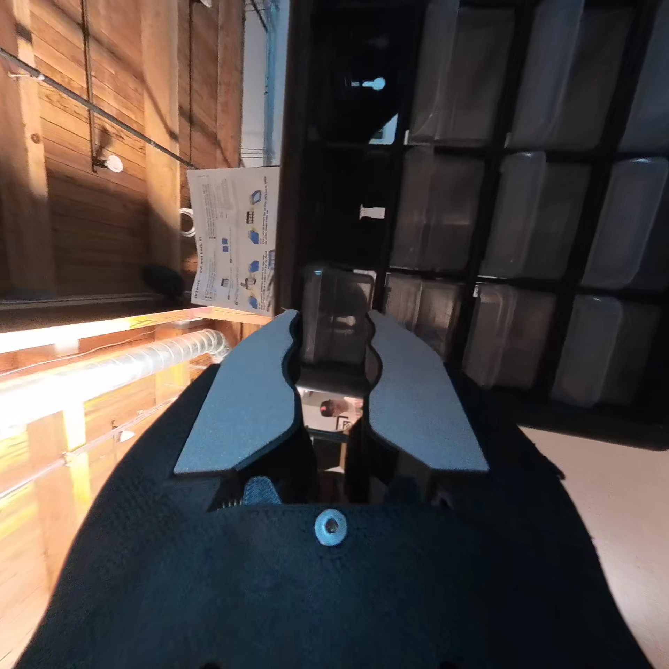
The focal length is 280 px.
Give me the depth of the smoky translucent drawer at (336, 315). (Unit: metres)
0.161 metres.
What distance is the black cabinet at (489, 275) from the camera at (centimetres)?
14.2 centimetres.
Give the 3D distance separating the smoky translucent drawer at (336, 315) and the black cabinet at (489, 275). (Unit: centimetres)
8.1 centimetres.
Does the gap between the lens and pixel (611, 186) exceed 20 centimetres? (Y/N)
N.
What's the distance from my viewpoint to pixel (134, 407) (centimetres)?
317.1 centimetres.
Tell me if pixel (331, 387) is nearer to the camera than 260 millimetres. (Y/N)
Y.
